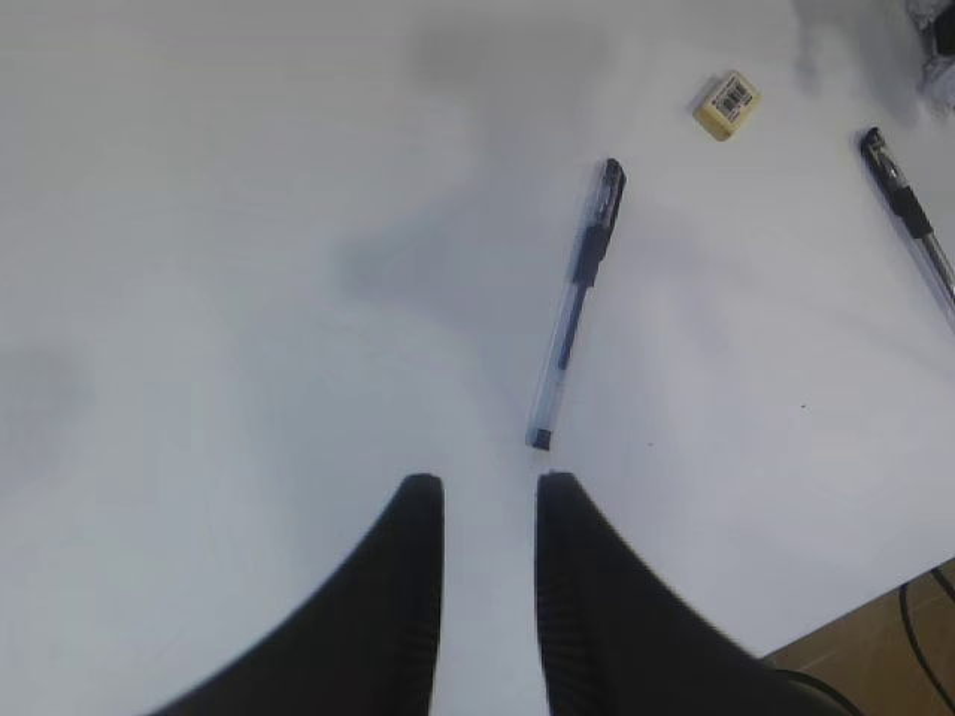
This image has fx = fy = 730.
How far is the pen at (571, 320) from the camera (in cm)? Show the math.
Physical size ≈ 14.7 cm
Edge pixels: (535, 446), (618, 163)
Size in pixels = √((618 − 535)² + (446 − 163)²) = 295 px
Distance = focal length × physical size / size in pixels = 730 × 14.7 / 295 = 36.4 cm
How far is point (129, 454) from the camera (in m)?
0.287
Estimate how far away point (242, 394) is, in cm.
30.3
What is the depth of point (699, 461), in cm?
35.9
